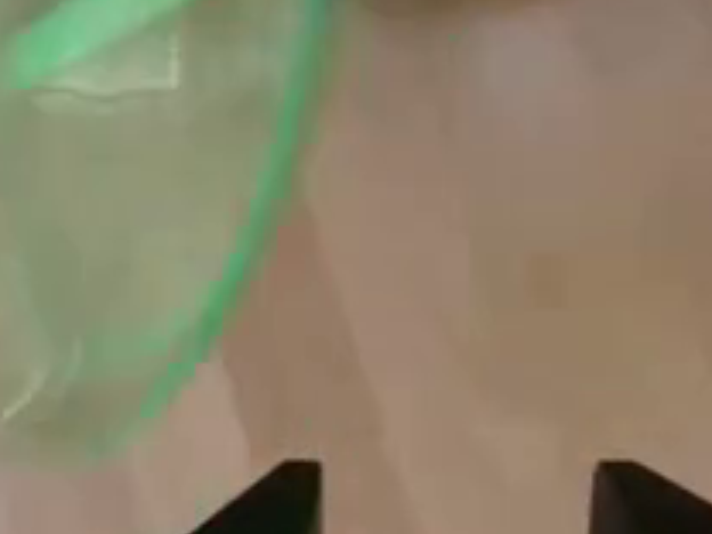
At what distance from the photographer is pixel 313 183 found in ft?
1.13

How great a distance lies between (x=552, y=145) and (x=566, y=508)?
9.7cm

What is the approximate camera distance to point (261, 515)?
0.09 meters

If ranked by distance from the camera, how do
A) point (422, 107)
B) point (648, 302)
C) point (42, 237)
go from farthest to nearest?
point (42, 237) → point (422, 107) → point (648, 302)

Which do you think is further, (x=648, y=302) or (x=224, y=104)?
(x=224, y=104)

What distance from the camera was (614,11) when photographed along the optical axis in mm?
301

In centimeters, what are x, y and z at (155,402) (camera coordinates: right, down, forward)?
(-6.5, 4.4, 36.0)

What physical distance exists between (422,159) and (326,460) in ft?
0.30

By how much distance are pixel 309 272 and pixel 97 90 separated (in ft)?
0.40

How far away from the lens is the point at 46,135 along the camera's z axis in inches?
16.35

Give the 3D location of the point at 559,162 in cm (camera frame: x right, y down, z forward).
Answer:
(5.5, -2.8, 30.1)

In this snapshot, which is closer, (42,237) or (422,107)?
(422,107)

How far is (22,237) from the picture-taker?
411mm

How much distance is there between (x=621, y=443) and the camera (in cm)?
27.6

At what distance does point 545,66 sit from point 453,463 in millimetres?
112

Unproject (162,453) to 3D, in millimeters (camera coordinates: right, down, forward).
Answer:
(-62, 60, 354)

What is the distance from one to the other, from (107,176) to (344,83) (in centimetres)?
9.9

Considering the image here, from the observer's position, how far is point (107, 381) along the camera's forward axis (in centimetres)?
37.3

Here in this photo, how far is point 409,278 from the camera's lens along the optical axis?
0.32m

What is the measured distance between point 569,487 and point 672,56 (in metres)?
0.11

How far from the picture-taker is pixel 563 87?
0.30m

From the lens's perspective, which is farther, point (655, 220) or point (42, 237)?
point (42, 237)

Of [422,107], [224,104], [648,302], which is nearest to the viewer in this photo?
[648,302]
